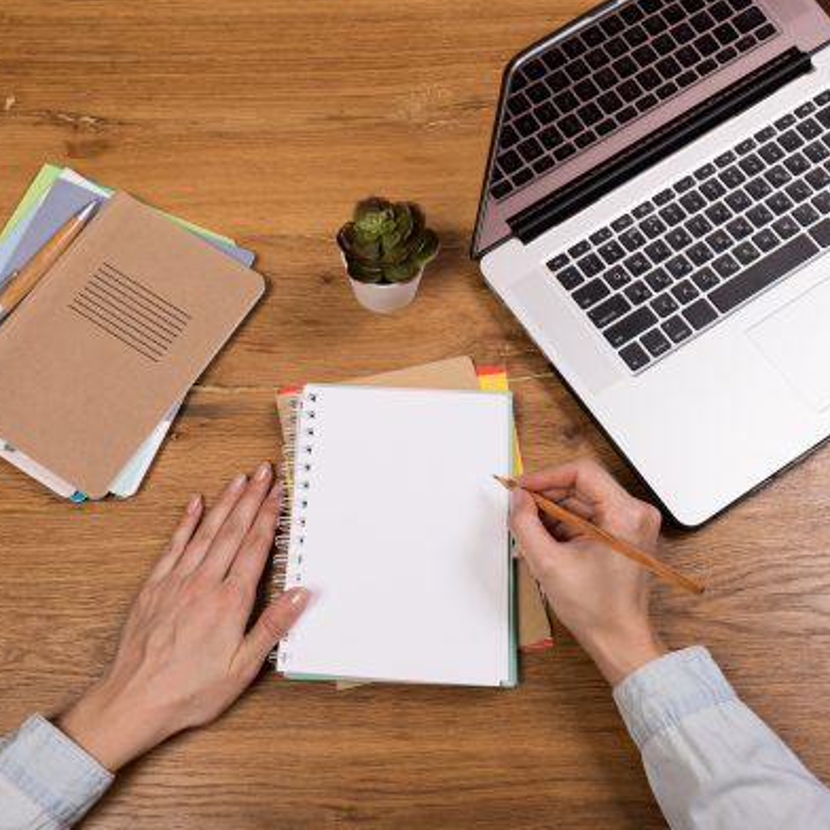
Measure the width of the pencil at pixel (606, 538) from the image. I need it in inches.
roughly 0.3 in

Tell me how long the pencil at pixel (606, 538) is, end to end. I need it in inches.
roughly 6.4 in

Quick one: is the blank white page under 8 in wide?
yes

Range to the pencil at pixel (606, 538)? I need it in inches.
roughly 36.0 in

